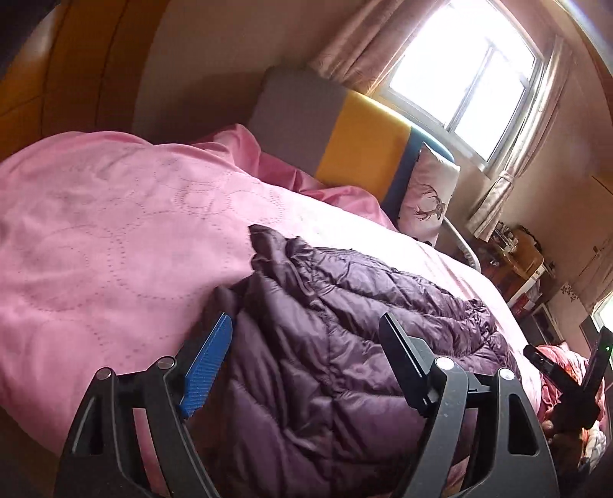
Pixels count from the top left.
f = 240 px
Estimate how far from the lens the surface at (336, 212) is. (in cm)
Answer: 53.1
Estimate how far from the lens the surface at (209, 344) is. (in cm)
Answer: 8.5
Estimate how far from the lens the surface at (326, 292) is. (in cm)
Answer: 22.0
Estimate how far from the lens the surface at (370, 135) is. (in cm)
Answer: 97.9
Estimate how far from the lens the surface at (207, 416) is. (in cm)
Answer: 14.5
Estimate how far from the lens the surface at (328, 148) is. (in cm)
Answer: 98.4
